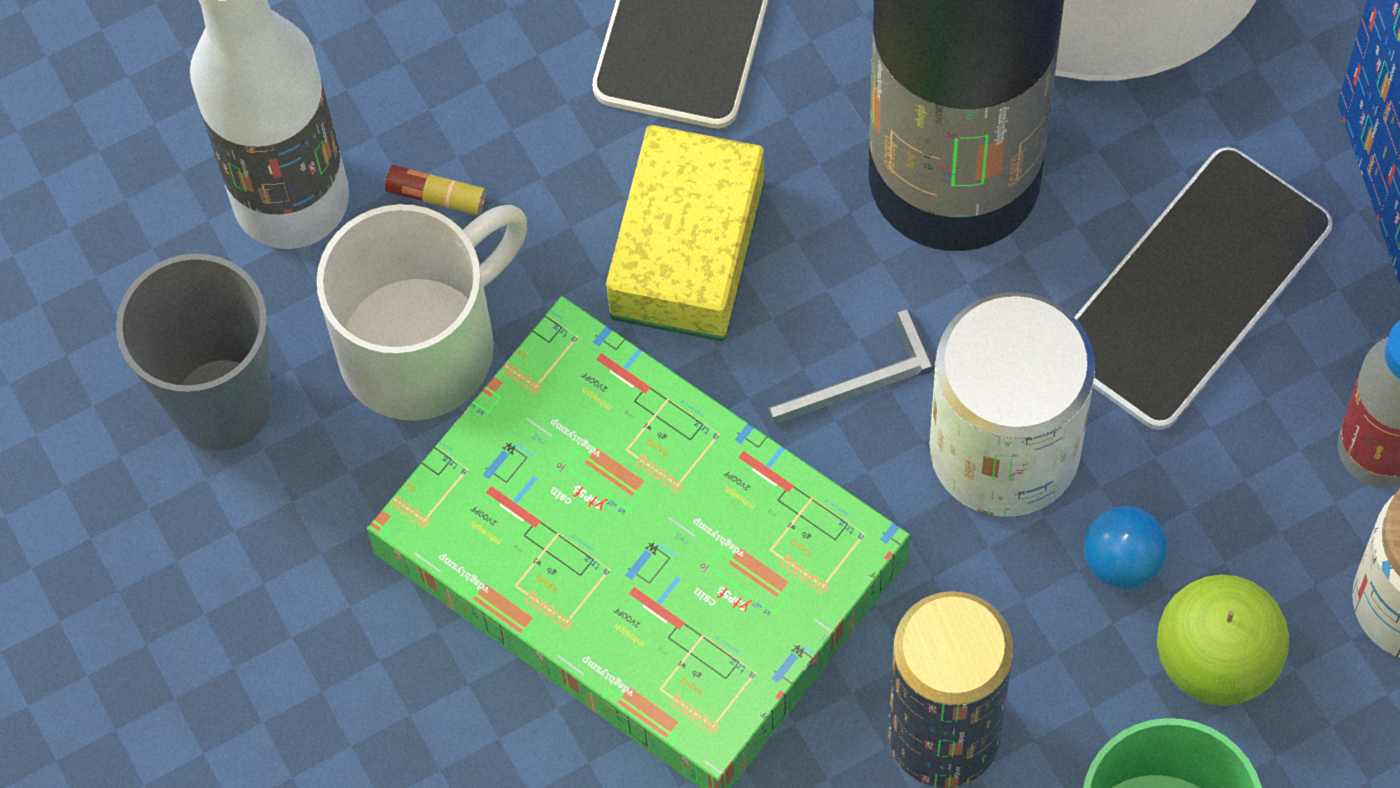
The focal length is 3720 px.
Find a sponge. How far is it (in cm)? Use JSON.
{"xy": [686, 233], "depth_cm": 183.8}
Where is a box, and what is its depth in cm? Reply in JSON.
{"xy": [640, 546], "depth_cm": 177.9}
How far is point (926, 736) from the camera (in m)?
1.696
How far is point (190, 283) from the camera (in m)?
1.793
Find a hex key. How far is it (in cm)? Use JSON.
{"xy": [867, 380], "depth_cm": 183.9}
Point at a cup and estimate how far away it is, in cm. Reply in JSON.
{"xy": [200, 343], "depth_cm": 184.1}
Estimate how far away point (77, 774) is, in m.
1.780
